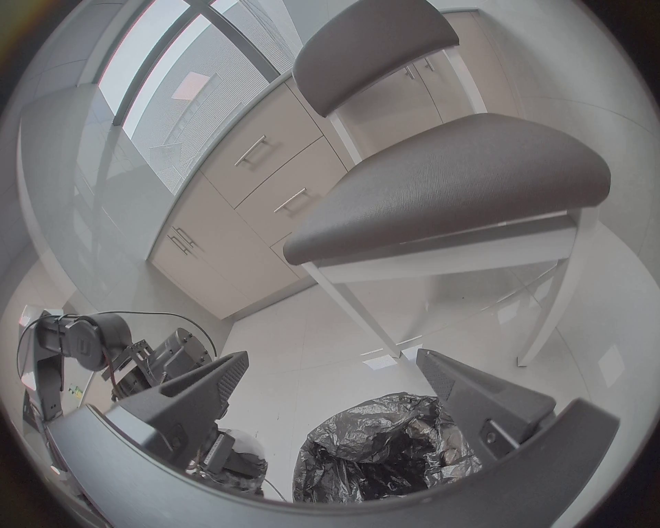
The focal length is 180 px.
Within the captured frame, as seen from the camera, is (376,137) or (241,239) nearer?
(376,137)

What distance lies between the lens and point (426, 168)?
142mm

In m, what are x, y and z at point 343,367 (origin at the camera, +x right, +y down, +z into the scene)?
(0.045, 0.338, 0.531)

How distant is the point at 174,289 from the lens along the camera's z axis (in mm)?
934

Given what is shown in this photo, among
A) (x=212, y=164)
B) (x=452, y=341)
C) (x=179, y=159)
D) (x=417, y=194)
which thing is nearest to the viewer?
(x=417, y=194)

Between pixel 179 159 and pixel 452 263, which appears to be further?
pixel 179 159

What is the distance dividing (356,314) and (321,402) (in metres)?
0.38

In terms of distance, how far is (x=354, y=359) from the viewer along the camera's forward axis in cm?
53.2

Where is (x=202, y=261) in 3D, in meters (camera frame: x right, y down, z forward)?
(-0.683, -0.016, 0.828)

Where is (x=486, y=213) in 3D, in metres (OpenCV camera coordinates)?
(0.103, -0.034, 0.090)

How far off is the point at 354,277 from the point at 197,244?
34.52 inches

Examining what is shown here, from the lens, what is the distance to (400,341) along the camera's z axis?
1.598ft

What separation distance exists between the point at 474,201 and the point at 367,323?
30.4 cm

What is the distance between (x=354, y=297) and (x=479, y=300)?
1.299ft

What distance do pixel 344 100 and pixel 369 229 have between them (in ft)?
1.40

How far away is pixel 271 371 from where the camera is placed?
0.69m

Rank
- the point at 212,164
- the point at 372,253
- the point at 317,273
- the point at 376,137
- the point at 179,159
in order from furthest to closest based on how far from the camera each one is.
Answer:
the point at 179,159, the point at 212,164, the point at 376,137, the point at 317,273, the point at 372,253

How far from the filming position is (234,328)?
119.1cm

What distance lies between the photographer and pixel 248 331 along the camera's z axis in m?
1.04

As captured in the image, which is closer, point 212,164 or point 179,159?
point 212,164

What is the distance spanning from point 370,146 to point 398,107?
0.532 feet

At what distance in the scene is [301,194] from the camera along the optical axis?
621 mm

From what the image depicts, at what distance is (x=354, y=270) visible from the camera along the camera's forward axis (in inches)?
9.45
